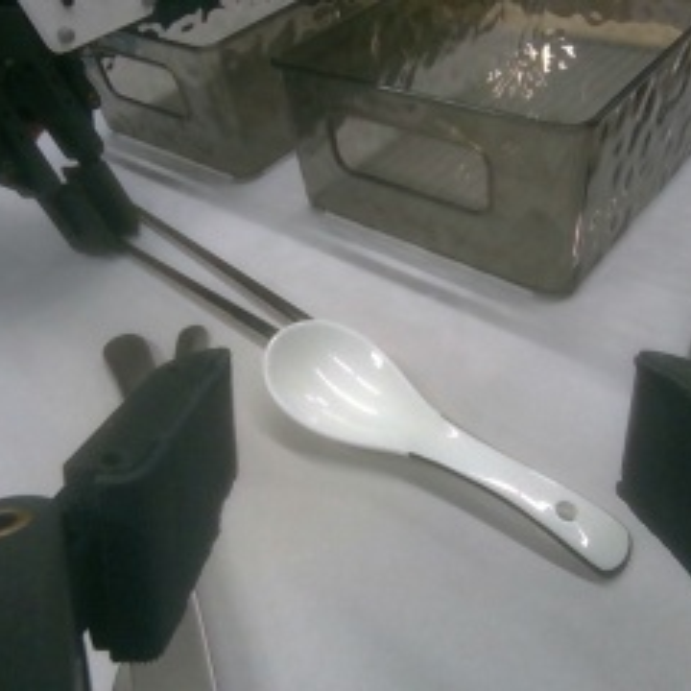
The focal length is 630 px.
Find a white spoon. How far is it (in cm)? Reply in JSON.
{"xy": [341, 390], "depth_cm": 22.9}
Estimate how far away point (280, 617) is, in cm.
18.0
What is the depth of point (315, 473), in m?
0.214
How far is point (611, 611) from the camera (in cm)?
17.0
